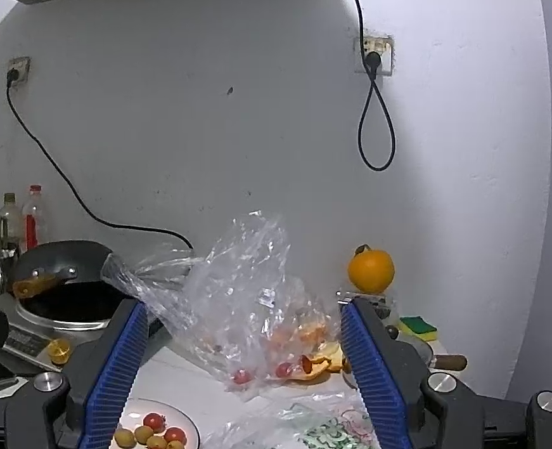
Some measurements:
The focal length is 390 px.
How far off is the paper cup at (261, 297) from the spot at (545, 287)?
No paper cup in this image.
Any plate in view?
Yes.
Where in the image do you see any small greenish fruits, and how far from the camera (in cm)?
(142, 434), 43.1 centimeters
